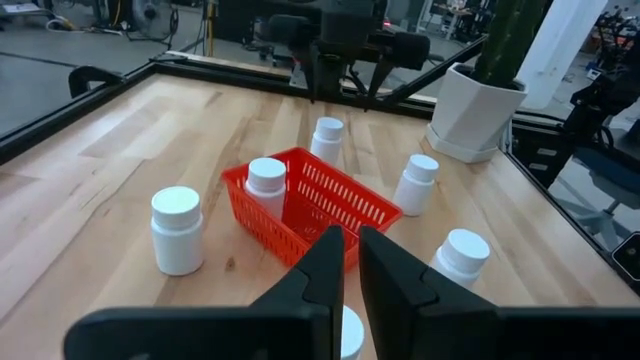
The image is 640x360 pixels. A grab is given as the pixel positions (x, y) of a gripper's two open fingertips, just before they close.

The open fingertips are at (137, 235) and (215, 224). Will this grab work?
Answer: Yes

